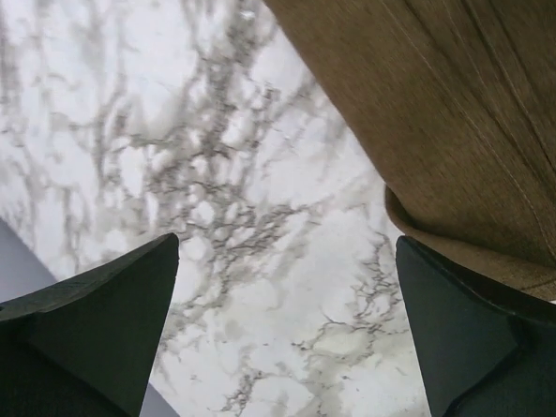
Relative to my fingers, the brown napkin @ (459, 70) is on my right.
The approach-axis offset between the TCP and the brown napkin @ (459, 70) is 4 inches.
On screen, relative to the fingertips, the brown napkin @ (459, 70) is higher.
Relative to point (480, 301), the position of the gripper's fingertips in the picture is higher.
